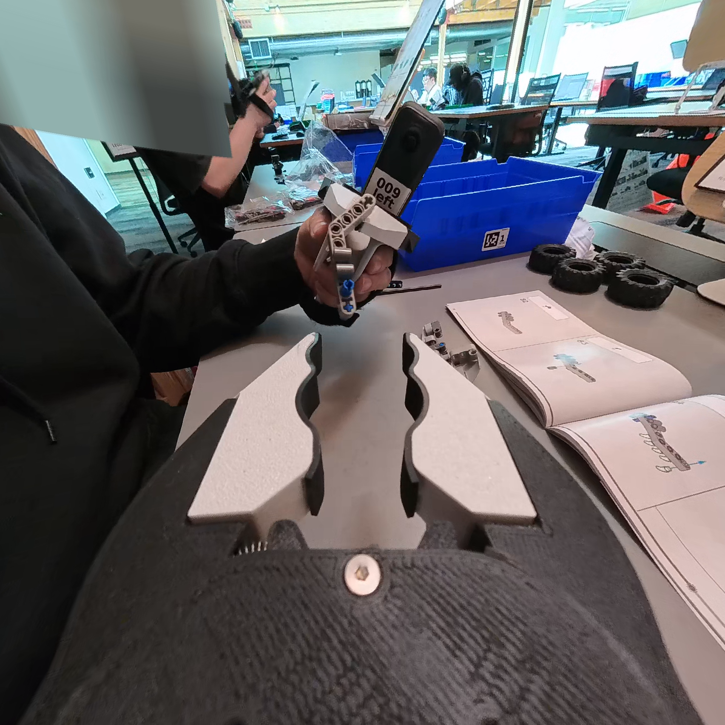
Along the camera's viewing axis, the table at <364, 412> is 26.2cm out.
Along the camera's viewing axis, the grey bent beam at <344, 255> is 14.4cm out.
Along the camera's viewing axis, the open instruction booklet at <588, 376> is 25.2cm out.
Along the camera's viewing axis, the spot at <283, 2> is 441.7cm out.
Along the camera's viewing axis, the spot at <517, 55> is 364.2cm out.
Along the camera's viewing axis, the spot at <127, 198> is 420.3cm out.
